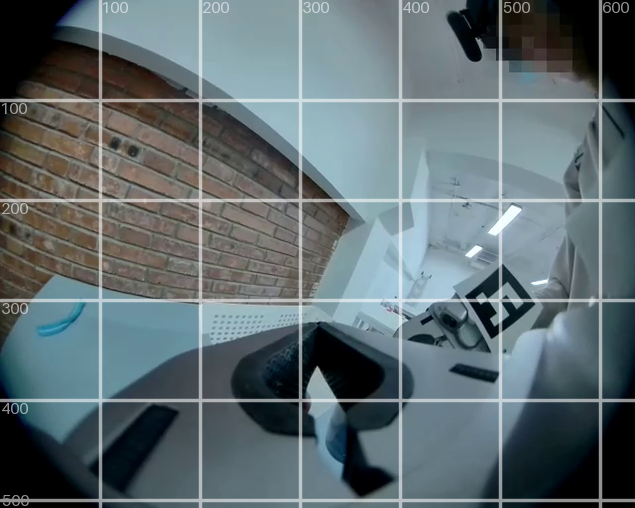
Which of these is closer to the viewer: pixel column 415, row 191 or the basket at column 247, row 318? I'd say the basket at column 247, row 318.
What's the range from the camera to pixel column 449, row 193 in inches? 90.8 inches, roughly.
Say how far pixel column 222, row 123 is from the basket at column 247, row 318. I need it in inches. Around 23.6 inches, point to point.
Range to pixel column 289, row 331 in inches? Approximately 3.5 inches.
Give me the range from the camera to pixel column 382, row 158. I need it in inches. I'd say 32.8 inches.
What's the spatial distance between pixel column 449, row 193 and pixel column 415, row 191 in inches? Roughly 103.2 inches in a straight line.
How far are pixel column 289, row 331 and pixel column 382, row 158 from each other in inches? Looks like 42.5 inches.
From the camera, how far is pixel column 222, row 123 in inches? Maybe 14.0 inches.
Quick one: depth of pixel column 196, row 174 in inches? Somewhere near 14.5 inches.
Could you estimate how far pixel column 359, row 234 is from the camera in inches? Close to 36.7 inches.
